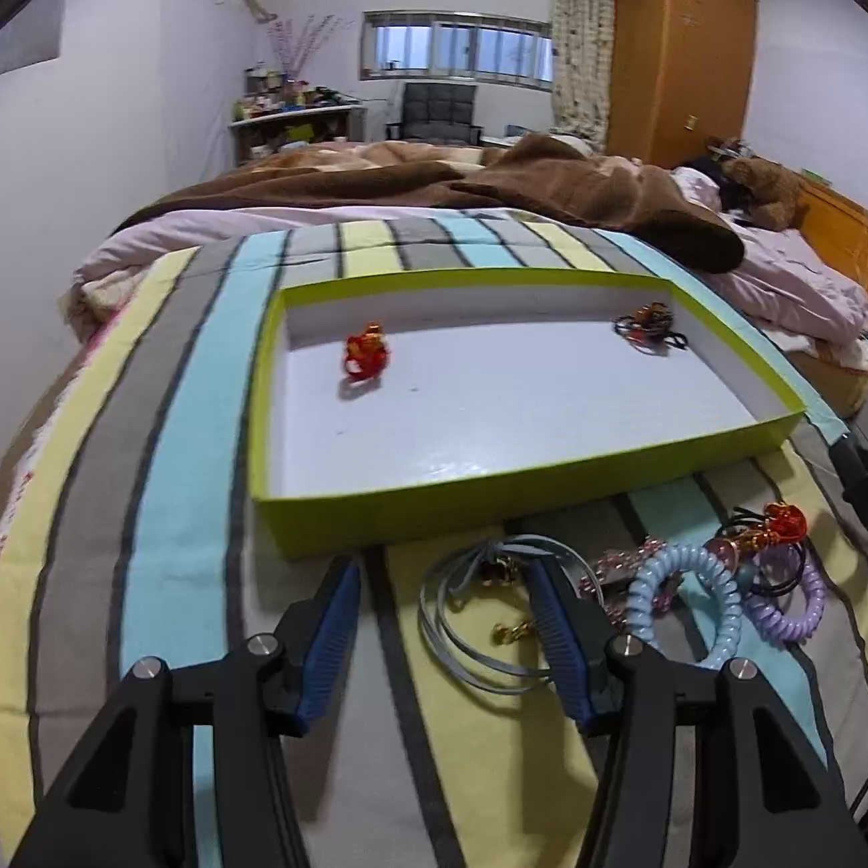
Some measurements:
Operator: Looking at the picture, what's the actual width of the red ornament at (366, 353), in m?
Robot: 0.023m.
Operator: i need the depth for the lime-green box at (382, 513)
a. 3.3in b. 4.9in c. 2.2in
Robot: b.
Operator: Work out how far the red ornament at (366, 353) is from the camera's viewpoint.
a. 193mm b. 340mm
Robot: a.
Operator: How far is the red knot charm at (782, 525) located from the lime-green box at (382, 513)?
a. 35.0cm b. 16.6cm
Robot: b.
